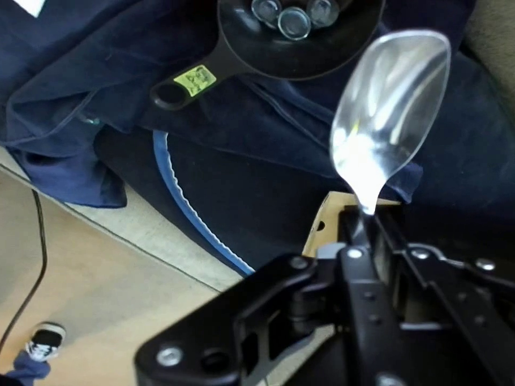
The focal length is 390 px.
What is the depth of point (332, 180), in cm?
33.3
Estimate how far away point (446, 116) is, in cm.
30.7
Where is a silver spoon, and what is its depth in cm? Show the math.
Position in the image: (388, 101)
Edge pixels: (348, 186), (426, 30)
Size in pixels = √((426 − 348)² + (186 − 30)²) = 174 px
Actual size ≈ 6.4 cm
Distance from the camera = focal length × actual size ÷ size in pixels = 390 × 6.4 ÷ 174 = 14.3 cm
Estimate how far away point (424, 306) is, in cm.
10.7
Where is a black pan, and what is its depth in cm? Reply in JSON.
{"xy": [316, 64], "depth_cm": 24.5}
